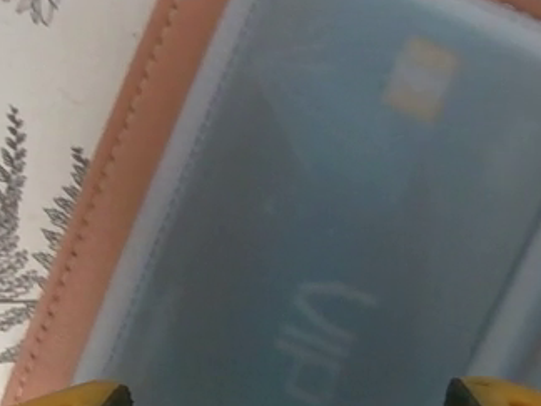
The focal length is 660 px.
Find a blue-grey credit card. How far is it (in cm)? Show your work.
Position in the image: (381, 146)
Opposite edges: (166, 181), (483, 323)
Span in the image = sqrt((483 - 166)^2 + (323 - 181)^2) = 347 px
Physical span ≈ 5.7 cm
Distance = focal length * physical span / span in the image = 660 * 5.7 / 347 = 10.8 cm
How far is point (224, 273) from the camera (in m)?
0.111
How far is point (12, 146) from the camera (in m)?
0.115
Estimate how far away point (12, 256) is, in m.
0.118
